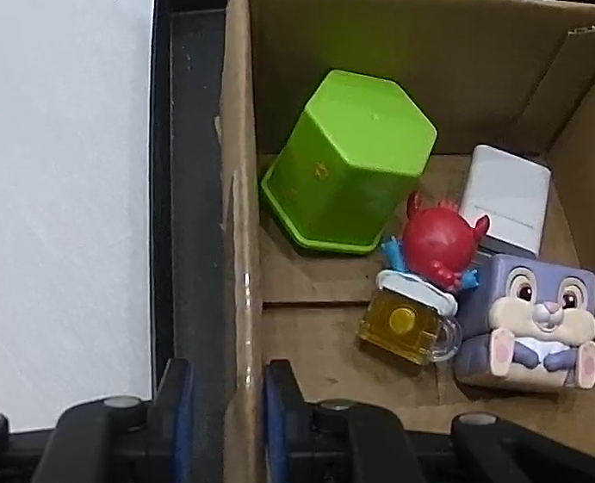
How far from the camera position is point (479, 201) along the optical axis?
0.26 m

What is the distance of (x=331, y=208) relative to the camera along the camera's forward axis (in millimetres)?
236

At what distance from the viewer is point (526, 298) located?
221mm

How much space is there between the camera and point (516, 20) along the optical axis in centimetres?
22.1

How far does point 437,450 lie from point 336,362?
0.15 meters

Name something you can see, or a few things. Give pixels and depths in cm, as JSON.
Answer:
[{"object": "white block", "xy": [510, 194], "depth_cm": 26.1}, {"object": "purple bunny cube", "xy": [535, 325], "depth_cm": 21.6}, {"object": "yellow toy mug", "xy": [405, 328], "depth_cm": 23.2}, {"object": "green hexagonal cup", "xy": [343, 165], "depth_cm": 21.8}]

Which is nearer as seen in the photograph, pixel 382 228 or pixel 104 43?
pixel 382 228

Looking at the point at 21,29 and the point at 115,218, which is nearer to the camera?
the point at 115,218

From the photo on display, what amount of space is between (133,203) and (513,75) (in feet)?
0.58

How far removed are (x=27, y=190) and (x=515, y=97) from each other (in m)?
0.23

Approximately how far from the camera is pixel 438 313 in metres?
0.23

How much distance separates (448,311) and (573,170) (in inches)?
3.92

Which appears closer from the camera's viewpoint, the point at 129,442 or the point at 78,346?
the point at 129,442

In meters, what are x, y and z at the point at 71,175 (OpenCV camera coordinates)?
(-0.108, -0.032, 0.291)

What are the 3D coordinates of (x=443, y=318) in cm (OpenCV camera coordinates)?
(5.4, 2.8, 23.2)

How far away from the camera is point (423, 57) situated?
23.5cm

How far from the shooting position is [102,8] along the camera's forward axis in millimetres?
346

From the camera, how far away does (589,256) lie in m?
0.26
